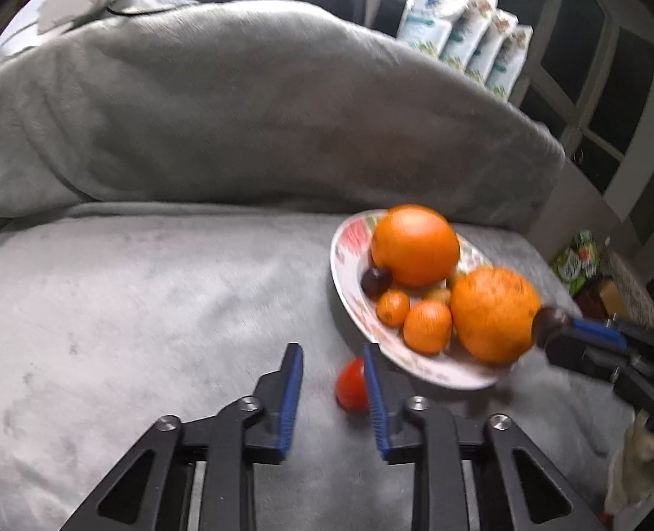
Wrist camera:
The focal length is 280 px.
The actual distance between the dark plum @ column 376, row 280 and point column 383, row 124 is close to 14.9 cm.
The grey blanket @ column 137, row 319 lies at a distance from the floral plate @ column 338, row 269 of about 14.3 cm.
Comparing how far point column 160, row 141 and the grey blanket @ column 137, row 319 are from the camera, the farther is point column 160, row 141.
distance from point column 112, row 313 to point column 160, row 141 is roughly 14.3 cm
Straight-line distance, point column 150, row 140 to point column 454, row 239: 26.7 cm.
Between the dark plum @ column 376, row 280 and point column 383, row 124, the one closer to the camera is the dark plum @ column 376, row 280.
